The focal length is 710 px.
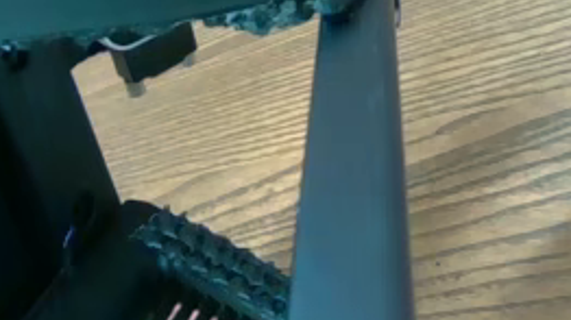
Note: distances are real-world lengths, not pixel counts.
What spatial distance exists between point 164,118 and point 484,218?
0.251 m

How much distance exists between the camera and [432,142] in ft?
0.987

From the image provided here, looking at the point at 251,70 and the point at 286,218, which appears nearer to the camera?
the point at 286,218

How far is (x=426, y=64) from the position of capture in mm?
321

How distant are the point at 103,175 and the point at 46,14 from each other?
9.4 cm

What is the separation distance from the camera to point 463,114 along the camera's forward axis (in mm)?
295

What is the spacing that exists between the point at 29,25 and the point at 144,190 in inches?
14.86

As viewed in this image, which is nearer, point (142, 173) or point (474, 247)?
point (474, 247)

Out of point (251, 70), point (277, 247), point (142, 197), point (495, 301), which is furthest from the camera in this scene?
point (142, 197)

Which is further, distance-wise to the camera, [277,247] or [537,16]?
[277,247]

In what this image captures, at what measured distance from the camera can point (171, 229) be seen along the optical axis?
0.164 metres

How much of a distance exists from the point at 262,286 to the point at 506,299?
134mm

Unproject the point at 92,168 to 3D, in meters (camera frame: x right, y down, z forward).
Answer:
(-0.040, 0.002, 0.160)

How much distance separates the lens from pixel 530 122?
26.9 cm

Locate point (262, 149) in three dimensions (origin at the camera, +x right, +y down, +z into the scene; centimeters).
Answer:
(-1.1, -0.6, 38.2)

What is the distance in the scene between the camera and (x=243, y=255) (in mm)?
155

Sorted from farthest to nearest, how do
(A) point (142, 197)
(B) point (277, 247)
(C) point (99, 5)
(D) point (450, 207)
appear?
1. (A) point (142, 197)
2. (B) point (277, 247)
3. (D) point (450, 207)
4. (C) point (99, 5)

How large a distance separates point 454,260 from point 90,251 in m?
0.154

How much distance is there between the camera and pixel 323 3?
0.246 ft

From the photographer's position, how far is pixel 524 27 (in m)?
0.288

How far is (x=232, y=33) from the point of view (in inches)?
17.62

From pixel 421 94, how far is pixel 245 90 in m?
0.130

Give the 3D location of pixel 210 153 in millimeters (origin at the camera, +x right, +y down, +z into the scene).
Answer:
(-41, -4, 412)
